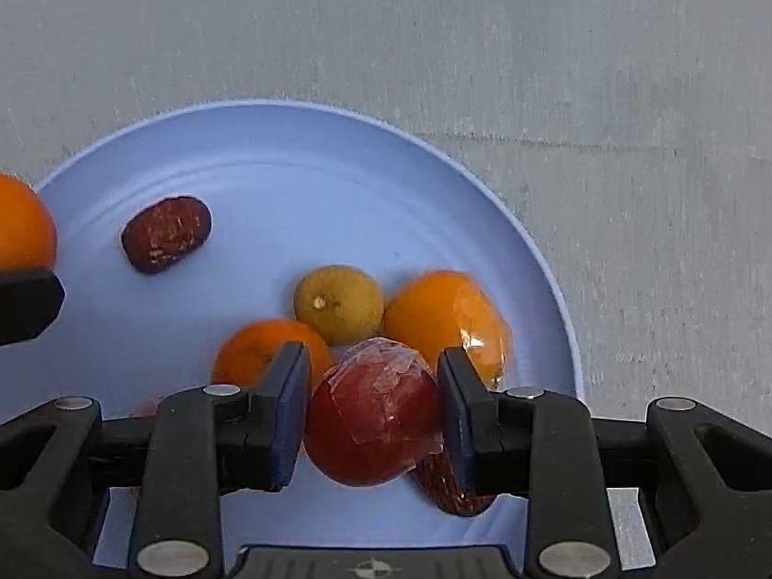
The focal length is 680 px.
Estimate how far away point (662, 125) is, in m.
0.29
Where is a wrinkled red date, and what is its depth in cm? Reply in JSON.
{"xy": [166, 229], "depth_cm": 22.5}
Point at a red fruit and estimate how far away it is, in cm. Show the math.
Position in the image: (374, 418)
Edge pixels: (311, 459), (431, 375)
Size in the image = √((431 - 311)² + (459 - 375)²) = 146 px
True size ≈ 2.9 cm
Depth = focal length · true size / size in the image = 680 · 2.9 / 146 = 13.5 cm
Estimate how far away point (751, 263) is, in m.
0.26
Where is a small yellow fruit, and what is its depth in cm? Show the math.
Position in the image: (338, 299)
Edge pixels: (293, 305), (384, 305)
Size in the image = 384 - 293 = 91 px
True size ≈ 2.8 cm
Depth = focal length · true size / size in the image = 680 · 2.8 / 91 = 20.9 cm
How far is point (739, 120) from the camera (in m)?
0.30
